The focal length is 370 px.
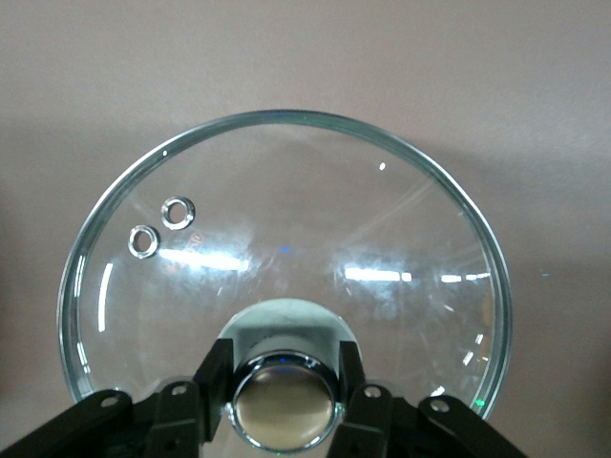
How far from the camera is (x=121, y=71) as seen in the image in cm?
29.0

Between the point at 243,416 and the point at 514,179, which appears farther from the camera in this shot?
the point at 514,179

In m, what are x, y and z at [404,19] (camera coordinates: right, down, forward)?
(0.069, -0.155, 0.266)

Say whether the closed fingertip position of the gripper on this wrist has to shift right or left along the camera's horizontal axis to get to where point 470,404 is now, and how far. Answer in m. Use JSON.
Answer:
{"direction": "right", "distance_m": 0.102}

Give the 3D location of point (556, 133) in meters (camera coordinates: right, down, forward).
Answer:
(0.186, -0.075, 0.276)

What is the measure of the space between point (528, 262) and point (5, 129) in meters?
0.448

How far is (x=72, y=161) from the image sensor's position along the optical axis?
310 mm

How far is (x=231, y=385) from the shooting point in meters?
0.139

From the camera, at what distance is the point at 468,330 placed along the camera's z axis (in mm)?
243

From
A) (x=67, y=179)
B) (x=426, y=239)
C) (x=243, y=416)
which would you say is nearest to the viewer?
(x=243, y=416)

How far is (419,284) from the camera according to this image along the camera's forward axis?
0.891ft

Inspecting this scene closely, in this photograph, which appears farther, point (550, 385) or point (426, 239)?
point (550, 385)

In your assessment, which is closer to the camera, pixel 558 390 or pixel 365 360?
pixel 365 360

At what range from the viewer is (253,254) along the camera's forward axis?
271mm

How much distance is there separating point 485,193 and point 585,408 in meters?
0.218

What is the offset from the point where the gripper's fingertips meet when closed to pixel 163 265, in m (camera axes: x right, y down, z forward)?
(-0.078, -0.042, 0.060)

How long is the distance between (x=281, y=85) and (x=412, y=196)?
0.131 meters

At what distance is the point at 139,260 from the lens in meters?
0.211

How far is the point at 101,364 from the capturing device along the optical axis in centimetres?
20.2

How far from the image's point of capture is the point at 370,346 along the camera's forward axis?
29.0cm

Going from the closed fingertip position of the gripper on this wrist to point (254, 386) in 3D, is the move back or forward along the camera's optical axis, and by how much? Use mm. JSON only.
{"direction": "back", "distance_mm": 27}

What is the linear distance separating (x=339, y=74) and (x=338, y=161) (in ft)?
0.218

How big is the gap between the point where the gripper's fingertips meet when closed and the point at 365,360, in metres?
0.147

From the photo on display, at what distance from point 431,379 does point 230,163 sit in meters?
0.208

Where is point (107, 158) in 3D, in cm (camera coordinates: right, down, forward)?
(-16.8, -6.2, 30.7)

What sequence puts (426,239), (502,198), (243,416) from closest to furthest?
(243,416) → (426,239) → (502,198)

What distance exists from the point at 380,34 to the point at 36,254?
348 mm
